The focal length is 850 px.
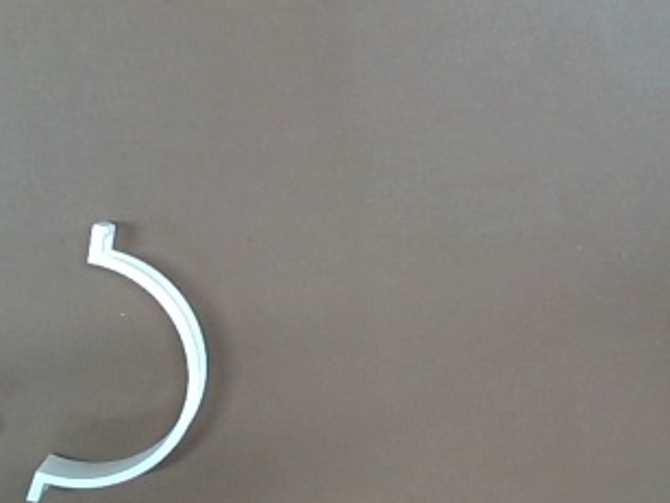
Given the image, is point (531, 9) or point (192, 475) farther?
point (192, 475)

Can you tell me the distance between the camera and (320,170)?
0.559 m

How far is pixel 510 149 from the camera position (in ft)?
1.809

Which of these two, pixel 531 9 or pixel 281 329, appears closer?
pixel 531 9

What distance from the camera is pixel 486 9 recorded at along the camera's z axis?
54.0 centimetres

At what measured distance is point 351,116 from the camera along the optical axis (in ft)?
1.816

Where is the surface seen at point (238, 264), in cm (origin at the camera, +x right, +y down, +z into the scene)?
(-6.4, 0.9, 57.1)

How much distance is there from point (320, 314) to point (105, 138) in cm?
18.4

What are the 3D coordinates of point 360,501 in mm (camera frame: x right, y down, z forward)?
(18, 175, 590)

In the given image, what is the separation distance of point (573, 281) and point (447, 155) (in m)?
0.120

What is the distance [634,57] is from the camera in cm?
54.0

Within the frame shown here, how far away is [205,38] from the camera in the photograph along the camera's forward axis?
0.551 metres

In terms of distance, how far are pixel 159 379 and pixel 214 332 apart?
0.168 ft

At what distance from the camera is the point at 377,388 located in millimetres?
578

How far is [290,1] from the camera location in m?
0.545

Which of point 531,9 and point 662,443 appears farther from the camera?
point 662,443

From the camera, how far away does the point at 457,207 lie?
0.558 meters

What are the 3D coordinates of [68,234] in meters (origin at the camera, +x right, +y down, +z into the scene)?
(-0.178, -0.012, 0.573)

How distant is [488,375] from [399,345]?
0.065 meters

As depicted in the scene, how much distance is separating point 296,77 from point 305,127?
33 mm

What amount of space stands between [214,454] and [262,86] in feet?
0.833
